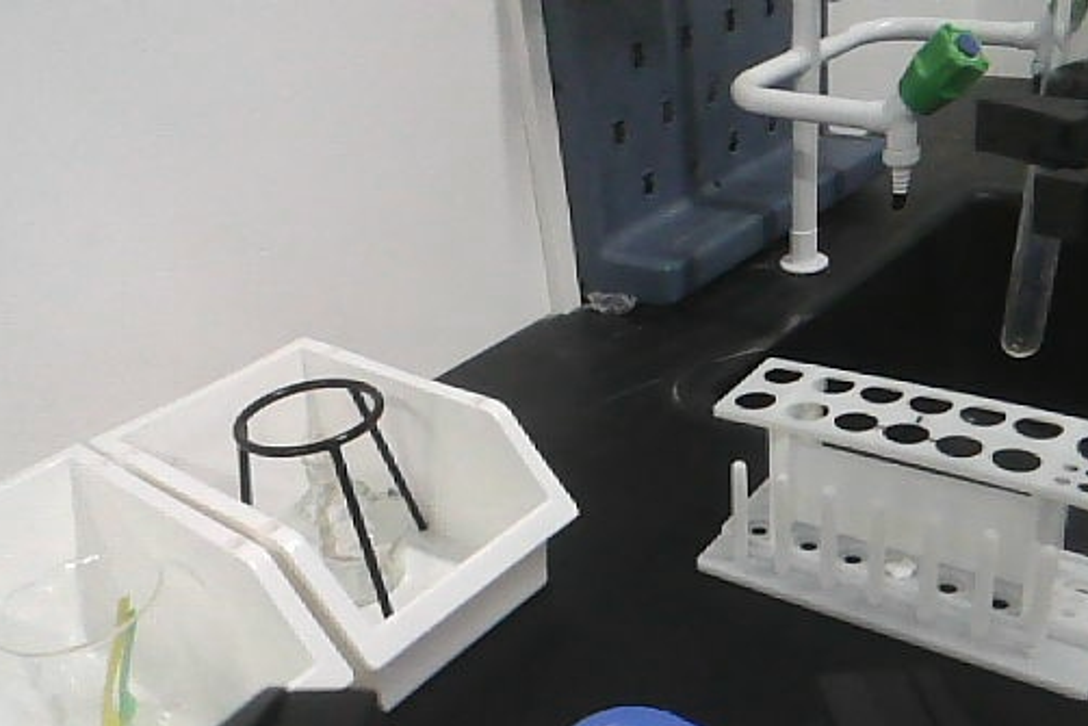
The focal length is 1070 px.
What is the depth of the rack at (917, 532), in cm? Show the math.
Real size ≈ 13.5 cm
Endpoints: (894, 634), (950, 393)
Size in the image = √((950 - 894)² + (634 - 393)²) = 247 px
Distance = focal length · real size / size in the image = 1070 · 13.5 / 247 = 58.5 cm
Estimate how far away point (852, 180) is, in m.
1.108
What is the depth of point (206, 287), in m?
0.718
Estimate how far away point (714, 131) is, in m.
1.048
